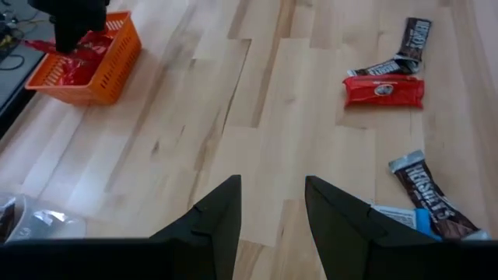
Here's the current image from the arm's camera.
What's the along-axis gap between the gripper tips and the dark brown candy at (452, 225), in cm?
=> 7.8 cm.
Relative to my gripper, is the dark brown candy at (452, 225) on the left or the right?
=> Right.
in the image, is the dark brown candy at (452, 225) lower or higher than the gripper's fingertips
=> Lower.
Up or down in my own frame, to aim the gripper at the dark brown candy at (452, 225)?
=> Down.
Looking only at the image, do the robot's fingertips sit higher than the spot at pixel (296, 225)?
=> Yes.
